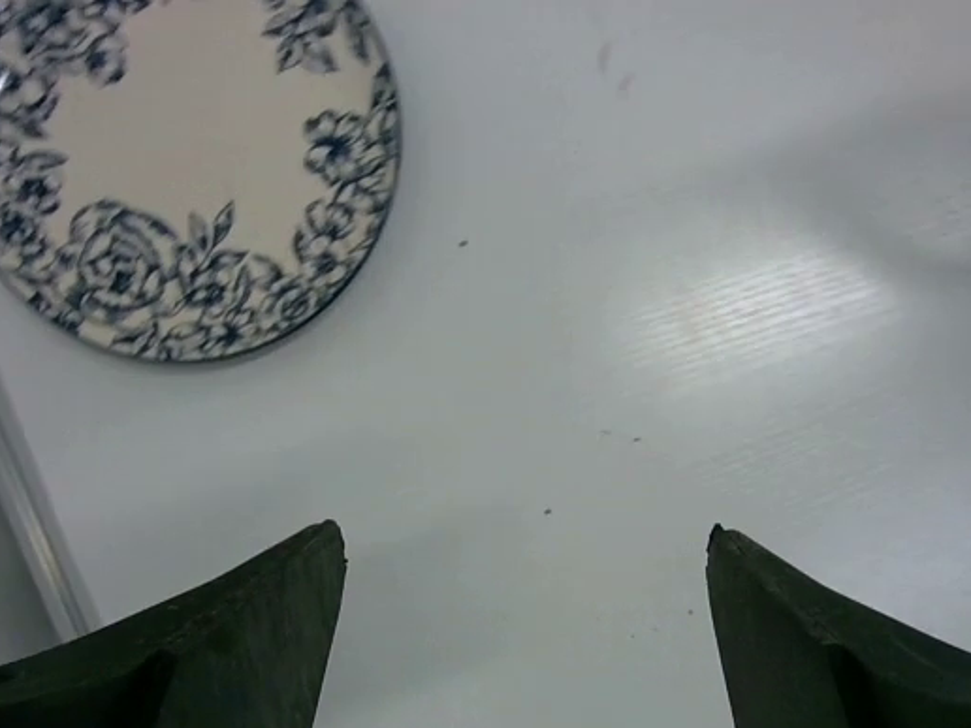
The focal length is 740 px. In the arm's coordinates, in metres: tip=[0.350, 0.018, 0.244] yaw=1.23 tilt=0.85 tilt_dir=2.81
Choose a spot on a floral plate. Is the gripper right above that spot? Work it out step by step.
Floral plate: pixel (172, 168)
Where the gripper would land: (551, 479)
Error right in the picture ≈ -0.187 m
Error up in the picture ≈ 0.159 m
Picture right, in the arm's axes = (cos(yaw), sin(yaw)) = (cos(1.23), sin(1.23)) = (0.334, 0.942)
Picture up, in the arm's axes = (-sin(yaw), cos(yaw)) = (-0.942, 0.334)
Move = error right · picture right + error up · picture up = -0.187 · (0.334, 0.942) + 0.159 · (-0.942, 0.334) = (-0.212, -0.123) m
Target = tip + move = (0.350, 0.018) + (-0.212, -0.123) = (0.138, -0.105) m
Length of the move = √((-0.212)² + (-0.123)²) = 0.245 m
Lined up (within 0.02 m)? 0.245 ≥ 0.02, so no
